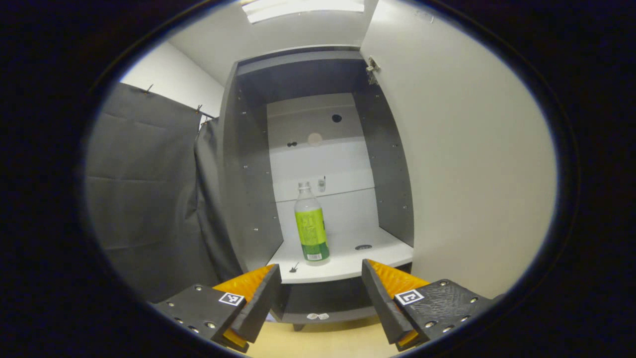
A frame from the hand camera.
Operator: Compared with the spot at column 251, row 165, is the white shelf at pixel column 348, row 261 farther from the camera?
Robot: No
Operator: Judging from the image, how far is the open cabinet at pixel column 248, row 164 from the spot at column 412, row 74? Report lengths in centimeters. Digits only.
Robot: 42.6
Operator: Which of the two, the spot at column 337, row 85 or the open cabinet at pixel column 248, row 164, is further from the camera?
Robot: spot at column 337, row 85
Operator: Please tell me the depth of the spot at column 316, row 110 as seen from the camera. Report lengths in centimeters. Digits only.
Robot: 58.4
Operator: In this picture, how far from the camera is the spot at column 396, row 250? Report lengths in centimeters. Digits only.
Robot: 32.9
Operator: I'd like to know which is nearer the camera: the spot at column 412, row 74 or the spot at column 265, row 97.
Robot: spot at column 412, row 74
